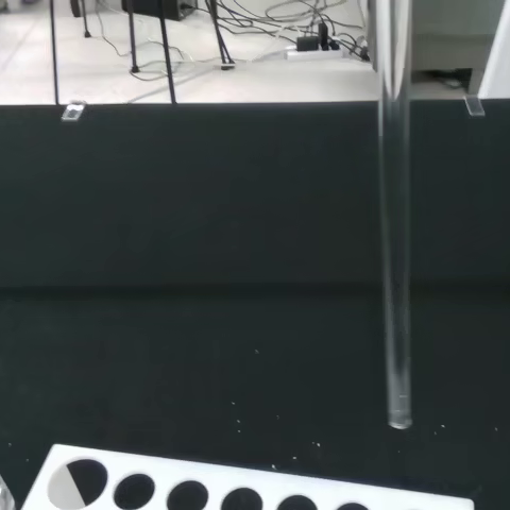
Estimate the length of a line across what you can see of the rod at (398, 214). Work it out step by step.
True size ~ 2.9 cm
Edge pixels: (380, 214), (409, 214)
Apparent size = 409 - 380 = 29 px
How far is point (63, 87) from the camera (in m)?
2.369
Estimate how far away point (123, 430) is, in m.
0.475
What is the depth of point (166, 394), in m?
0.498
